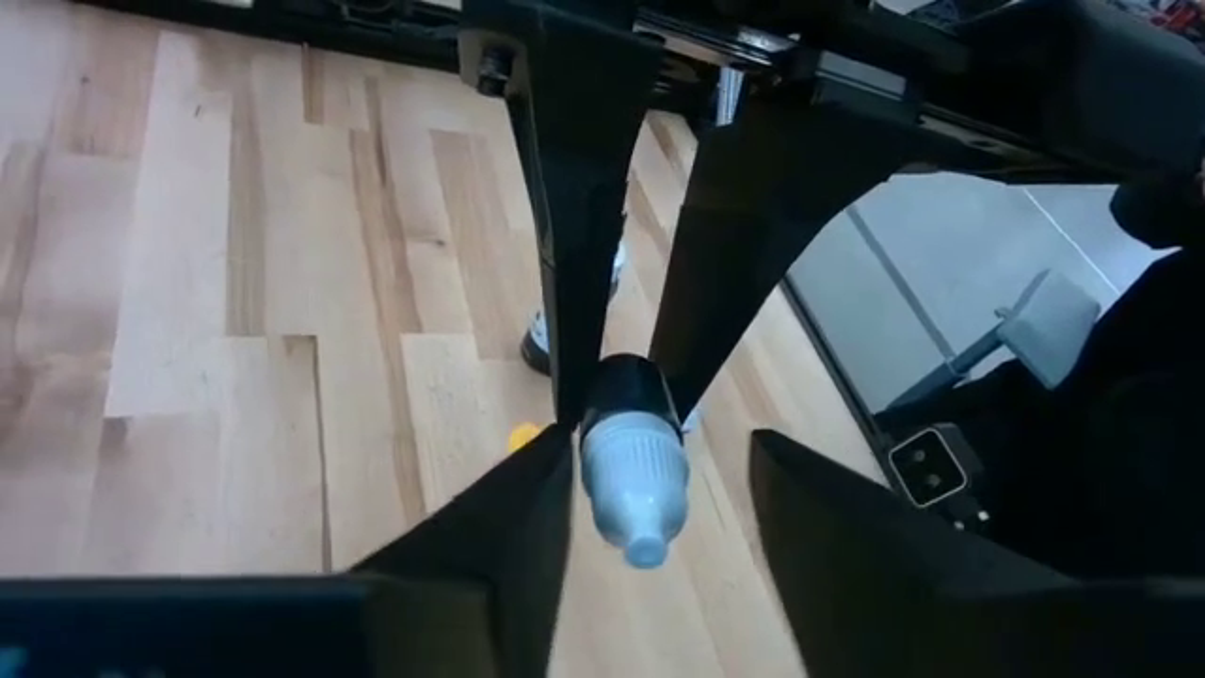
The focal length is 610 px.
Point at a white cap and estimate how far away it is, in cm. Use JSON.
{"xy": [633, 454], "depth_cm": 9.3}
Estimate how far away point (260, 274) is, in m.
0.336
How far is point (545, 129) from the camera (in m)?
0.099
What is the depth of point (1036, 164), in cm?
13.4
